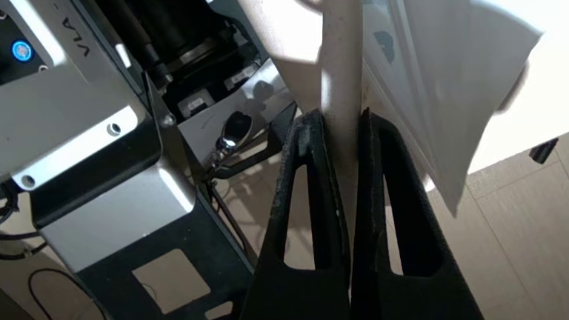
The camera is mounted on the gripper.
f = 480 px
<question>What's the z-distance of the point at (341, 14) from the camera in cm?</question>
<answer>12.8 cm</answer>
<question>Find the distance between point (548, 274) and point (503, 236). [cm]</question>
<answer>15.6 cm</answer>
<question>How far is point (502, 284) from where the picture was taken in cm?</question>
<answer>119.4 cm</answer>
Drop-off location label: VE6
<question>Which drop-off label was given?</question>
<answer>VE6</answer>
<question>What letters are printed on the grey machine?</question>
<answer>VLA</answer>
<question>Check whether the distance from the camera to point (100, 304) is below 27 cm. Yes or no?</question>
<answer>no</answer>
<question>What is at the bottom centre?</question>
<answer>It's a pair of black gripper fingers with long cut-out slots.</answer>
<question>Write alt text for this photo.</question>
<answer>A black two-fingered gripper reaches toward a pale rod-like object, next to a grey and black machine.</answer>
